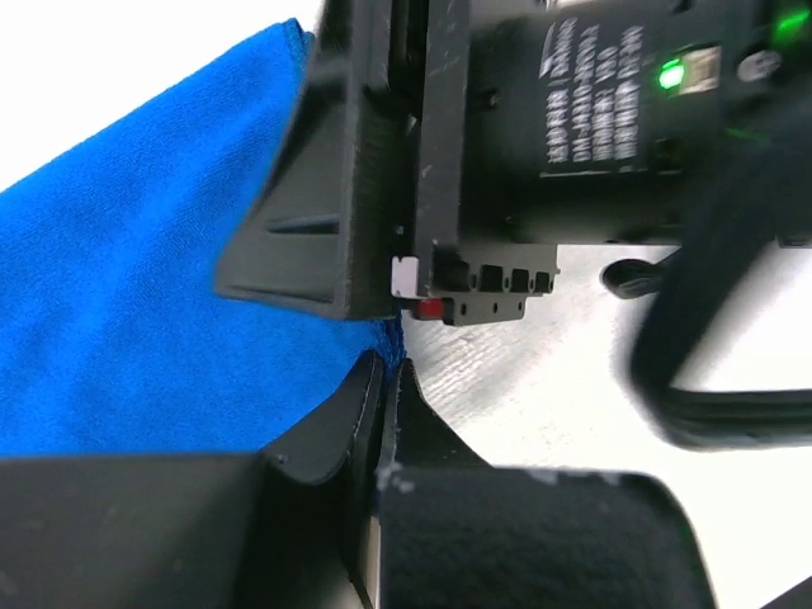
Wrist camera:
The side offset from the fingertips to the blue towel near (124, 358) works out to 4.0 inches to the left.
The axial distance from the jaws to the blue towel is 0.9 inches.
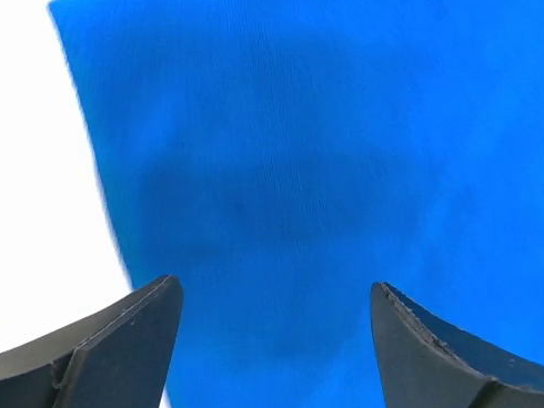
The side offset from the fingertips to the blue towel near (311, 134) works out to 0.5 inches to the right.
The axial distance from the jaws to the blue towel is 3.1 inches.
